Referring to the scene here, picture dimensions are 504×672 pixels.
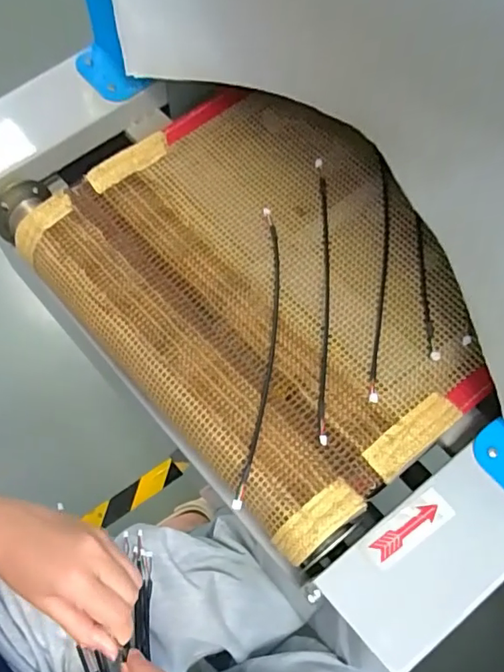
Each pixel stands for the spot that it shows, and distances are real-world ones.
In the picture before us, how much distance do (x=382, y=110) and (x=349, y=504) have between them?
0.949 feet

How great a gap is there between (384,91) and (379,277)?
0.444 feet

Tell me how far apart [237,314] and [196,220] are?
110 mm

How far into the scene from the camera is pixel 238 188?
1.754 feet

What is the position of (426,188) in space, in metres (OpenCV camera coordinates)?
(0.128, -0.099, 0.434)

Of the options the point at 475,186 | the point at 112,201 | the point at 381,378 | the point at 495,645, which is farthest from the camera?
the point at 495,645

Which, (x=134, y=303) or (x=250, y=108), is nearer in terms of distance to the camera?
(x=134, y=303)

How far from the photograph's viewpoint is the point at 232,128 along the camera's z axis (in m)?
0.57

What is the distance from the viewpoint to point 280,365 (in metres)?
0.43

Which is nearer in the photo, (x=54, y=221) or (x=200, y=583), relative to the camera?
(x=200, y=583)

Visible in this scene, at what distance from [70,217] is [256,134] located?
0.654 ft

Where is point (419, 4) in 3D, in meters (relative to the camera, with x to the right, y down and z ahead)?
(0.087, -0.165, 0.335)

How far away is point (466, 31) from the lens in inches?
12.32

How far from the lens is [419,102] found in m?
0.39

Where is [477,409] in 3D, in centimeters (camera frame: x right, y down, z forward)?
(18.3, 6.6, 42.7)

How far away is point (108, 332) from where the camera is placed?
461mm

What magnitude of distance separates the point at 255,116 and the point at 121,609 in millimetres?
481

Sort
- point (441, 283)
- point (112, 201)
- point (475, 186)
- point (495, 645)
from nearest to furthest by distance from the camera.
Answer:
point (475, 186) → point (441, 283) → point (112, 201) → point (495, 645)

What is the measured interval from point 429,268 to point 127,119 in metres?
0.34

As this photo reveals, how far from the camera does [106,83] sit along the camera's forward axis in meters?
0.59

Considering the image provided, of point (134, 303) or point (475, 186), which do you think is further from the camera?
point (134, 303)

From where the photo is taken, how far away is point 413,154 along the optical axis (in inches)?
16.89

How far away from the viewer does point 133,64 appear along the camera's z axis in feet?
1.79
